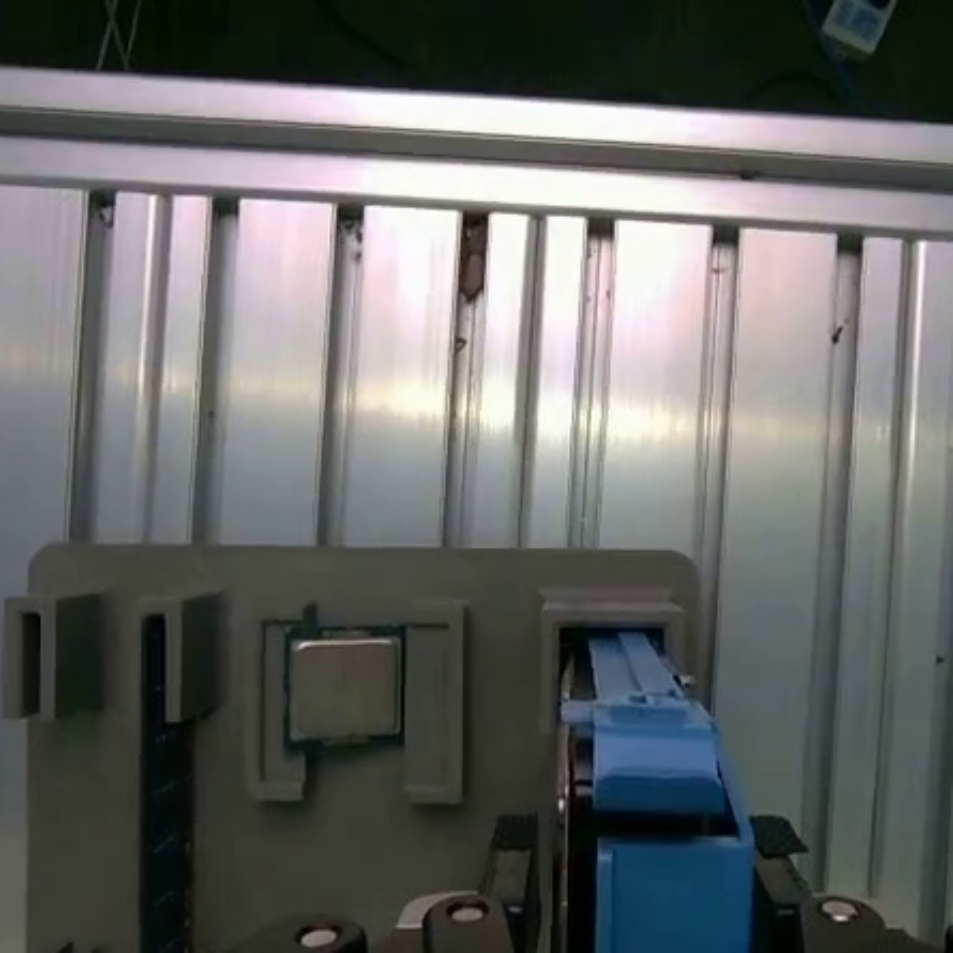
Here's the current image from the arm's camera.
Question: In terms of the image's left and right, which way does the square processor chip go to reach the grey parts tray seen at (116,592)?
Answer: left

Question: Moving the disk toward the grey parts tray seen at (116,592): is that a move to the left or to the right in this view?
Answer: left

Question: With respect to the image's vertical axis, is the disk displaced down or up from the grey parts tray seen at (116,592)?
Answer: down

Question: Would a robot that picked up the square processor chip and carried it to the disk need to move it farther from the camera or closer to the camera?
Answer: closer

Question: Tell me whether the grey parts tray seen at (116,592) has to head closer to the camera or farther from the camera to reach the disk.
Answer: closer

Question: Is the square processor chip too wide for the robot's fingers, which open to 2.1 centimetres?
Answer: yes

